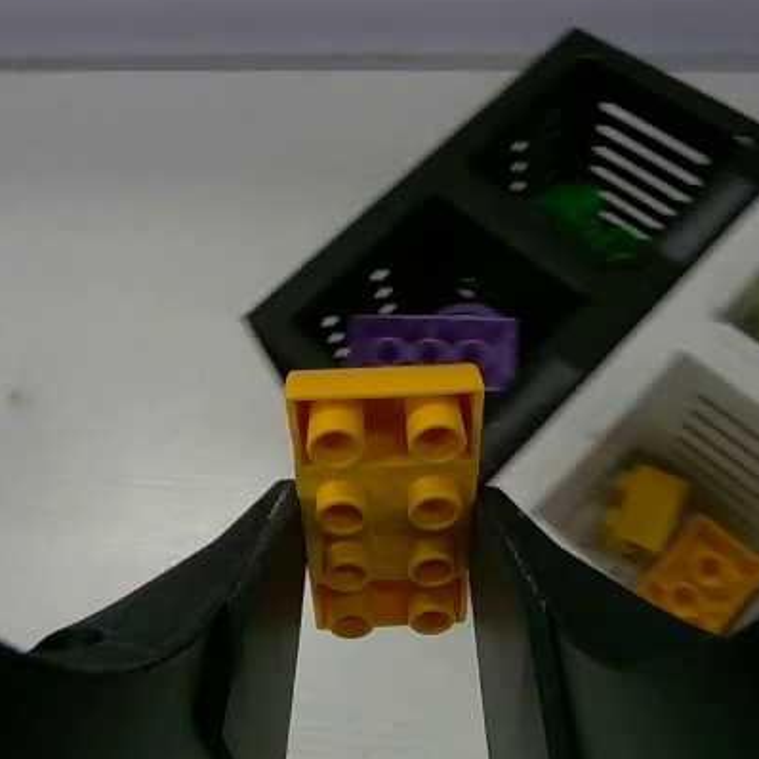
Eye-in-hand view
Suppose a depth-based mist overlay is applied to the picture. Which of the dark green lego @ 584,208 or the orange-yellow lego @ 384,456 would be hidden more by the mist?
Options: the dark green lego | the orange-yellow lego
the dark green lego
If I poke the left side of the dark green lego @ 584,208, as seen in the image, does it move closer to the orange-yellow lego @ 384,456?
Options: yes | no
no
